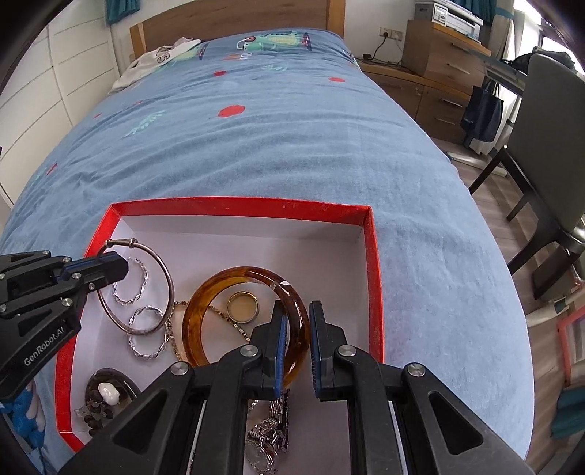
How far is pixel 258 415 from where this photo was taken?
0.326 feet

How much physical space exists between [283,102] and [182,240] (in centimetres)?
28.9

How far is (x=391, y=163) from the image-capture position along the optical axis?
212mm

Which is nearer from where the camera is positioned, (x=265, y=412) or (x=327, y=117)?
(x=265, y=412)

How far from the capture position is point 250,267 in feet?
0.436

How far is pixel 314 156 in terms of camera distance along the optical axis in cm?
21.0

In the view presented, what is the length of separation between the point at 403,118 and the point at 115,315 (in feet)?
1.580

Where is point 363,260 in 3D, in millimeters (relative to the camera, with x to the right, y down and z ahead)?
(37, 6, 124)

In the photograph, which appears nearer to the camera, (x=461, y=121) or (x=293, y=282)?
(x=293, y=282)

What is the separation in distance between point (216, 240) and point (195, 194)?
0.064m

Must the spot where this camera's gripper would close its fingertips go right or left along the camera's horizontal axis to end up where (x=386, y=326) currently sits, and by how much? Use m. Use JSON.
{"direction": "right", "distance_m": 0.052}

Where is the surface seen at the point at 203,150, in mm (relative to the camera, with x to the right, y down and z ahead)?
(-110, -116, 229)

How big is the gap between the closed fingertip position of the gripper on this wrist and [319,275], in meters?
0.026

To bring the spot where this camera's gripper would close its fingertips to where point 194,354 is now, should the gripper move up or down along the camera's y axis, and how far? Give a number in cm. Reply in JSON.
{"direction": "down", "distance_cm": 2.4}

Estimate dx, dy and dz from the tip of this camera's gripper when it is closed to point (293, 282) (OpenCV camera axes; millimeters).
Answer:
(-4, -16, 11)

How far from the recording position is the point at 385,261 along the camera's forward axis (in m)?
0.147

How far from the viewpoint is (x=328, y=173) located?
195mm

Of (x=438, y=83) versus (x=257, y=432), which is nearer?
(x=257, y=432)

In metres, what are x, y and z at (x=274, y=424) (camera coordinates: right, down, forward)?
(-0.012, 0.092, 0.092)

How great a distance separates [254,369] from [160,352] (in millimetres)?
94

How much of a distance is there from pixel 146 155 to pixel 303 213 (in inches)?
10.21

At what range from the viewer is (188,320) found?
4.67 inches

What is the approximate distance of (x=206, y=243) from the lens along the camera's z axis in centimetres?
15.7

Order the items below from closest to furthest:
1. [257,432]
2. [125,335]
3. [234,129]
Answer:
1. [257,432]
2. [125,335]
3. [234,129]

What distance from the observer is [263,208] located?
13.4cm

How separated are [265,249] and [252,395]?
10.4 centimetres

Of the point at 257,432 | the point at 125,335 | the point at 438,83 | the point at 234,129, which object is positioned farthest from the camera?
the point at 438,83
